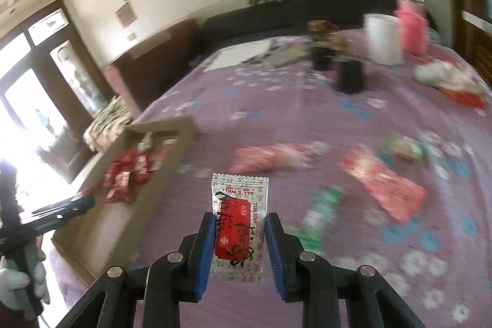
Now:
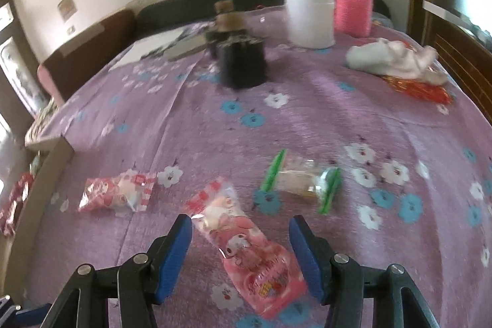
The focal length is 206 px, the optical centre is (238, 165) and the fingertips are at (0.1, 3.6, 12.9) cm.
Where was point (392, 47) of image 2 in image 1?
[445, 67]
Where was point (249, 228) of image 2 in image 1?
[386, 169]
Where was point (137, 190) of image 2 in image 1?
[298, 155]
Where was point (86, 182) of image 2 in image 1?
[237, 151]
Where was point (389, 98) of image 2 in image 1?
[444, 104]
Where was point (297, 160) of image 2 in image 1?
[400, 138]
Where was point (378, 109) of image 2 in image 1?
[439, 111]
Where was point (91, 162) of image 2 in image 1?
[228, 140]
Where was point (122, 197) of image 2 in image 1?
[286, 160]
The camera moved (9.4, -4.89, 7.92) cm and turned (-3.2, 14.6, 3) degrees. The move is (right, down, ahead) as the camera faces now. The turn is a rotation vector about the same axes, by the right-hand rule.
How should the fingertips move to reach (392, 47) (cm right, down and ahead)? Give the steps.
In image 1: (445, 67)
Lens distortion: too large to triangulate
Depth ≈ 16.6 cm
Right of the camera ≈ 18.7 cm
Down from the camera ≈ -14.3 cm
Offset = (right, down, depth) − fingertips = (18.7, -14.3, 16.6) − (0.1, 3.6, 12.9) = (18.6, -17.9, 3.7) cm
Between the fingers? no
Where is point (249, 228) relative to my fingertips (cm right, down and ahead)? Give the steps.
In image 1: (386, 169)
Lens distortion: significant, but it mostly cancels in the depth
Without the rotation = (386, 169) rotated by (3.2, -14.6, -3) degrees = (317, 152)
Parallax in y = 152 − 228 = -76 px
Pixels from centre = 152 − 165 = -13 px
Depth = (focal length × move down − pixels from centre × move ahead) ÷ parallax = (206 × (-4.89) − (-13) × 7.92) ÷ (-76) = (-1007.34 − (-102.96)) ÷ (-76) = -904.38 ÷ (-76) = 11.9 cm
Right of the camera ≈ 0.6 cm
Down from the camera ≈ 3.8 cm
Offset = (right, down, depth) − fingertips = (0.6, 3.8, 11.9) − (0.1, 3.6, 12.9) = (0.5, 0.2, -1.0) cm
Between the fingers? yes
